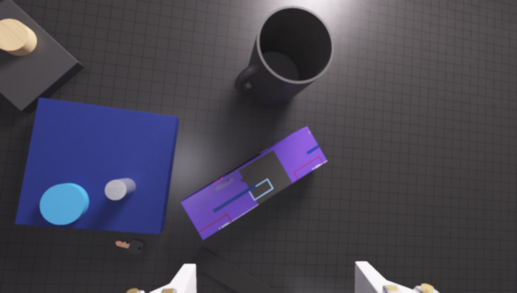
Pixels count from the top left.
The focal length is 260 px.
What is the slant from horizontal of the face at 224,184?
about 0°
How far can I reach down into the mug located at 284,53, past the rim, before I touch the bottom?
about 116 mm
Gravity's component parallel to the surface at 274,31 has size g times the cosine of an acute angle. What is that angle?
about 1°
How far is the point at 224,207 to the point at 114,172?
about 151 mm
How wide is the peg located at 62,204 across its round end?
about 49 mm
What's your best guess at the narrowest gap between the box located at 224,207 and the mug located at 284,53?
about 47 mm
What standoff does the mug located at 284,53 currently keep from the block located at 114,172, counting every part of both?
about 89 mm
